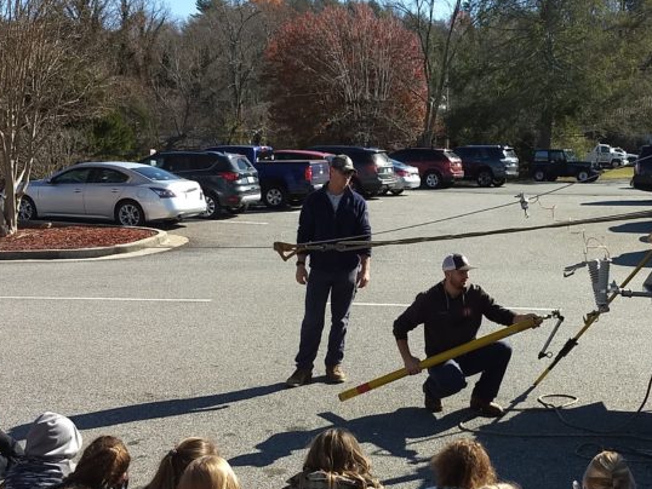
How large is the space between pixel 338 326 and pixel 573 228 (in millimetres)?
13540

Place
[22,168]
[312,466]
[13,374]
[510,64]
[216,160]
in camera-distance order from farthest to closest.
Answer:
[510,64]
[216,160]
[22,168]
[13,374]
[312,466]

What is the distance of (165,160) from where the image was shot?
25.7 metres

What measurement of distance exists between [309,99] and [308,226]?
41463 millimetres

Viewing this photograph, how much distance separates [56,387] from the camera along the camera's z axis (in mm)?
7946

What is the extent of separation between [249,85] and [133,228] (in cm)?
3568

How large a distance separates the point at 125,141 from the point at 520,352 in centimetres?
2903

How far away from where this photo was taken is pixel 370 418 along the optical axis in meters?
6.97

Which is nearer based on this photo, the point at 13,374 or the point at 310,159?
the point at 13,374

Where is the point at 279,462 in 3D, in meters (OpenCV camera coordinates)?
(-0.30, 1.43, 6.05)

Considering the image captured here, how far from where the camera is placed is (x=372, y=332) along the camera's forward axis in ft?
31.7

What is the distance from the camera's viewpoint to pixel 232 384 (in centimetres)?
792

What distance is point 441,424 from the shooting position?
22.2 feet

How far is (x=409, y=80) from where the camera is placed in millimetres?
49774

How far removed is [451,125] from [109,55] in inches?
938

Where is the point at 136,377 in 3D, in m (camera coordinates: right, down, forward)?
(-1.64, 1.16, 8.20)

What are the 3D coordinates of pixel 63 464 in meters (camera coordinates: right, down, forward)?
(-1.27, 1.08, 4.61)

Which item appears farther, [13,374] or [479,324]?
[13,374]

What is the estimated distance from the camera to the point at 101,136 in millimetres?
35123

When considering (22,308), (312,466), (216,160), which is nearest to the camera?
(312,466)

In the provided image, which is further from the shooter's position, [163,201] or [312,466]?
[163,201]

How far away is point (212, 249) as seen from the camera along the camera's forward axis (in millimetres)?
17737

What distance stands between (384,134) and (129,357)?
40.0 m
